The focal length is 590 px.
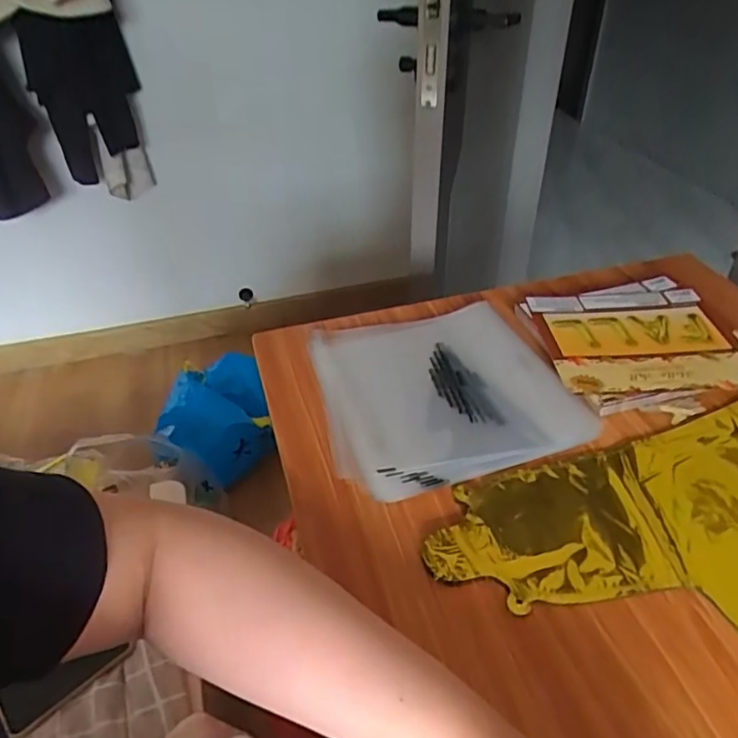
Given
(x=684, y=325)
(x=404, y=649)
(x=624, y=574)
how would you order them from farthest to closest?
1. (x=684, y=325)
2. (x=624, y=574)
3. (x=404, y=649)

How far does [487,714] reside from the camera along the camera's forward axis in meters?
0.289

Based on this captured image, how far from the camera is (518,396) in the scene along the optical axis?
535mm

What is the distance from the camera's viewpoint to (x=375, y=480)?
470 mm

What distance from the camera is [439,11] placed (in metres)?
0.658

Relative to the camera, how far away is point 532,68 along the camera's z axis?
1332 mm

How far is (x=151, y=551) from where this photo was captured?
354mm

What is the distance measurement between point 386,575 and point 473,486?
9.9 cm

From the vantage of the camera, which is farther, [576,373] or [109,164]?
[109,164]

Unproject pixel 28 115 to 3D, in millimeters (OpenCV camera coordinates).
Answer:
(-755, -562, 1312)

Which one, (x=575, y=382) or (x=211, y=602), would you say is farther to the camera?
(x=575, y=382)

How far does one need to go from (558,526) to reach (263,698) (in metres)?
0.234

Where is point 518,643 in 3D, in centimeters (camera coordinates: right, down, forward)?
(9.4, 17.4, 37.4)

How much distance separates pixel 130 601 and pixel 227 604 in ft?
0.187

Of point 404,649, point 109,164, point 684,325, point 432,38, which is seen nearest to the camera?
point 404,649

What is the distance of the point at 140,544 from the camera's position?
0.352m

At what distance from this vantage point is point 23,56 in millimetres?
1259

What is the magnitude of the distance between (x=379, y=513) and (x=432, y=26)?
55.1 centimetres

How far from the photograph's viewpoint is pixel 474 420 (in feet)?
1.697

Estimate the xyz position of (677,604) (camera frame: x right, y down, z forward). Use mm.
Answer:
(204, 156, 391)

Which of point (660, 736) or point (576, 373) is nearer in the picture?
point (660, 736)

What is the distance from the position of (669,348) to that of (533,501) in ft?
0.782

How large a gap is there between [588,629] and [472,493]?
123 mm
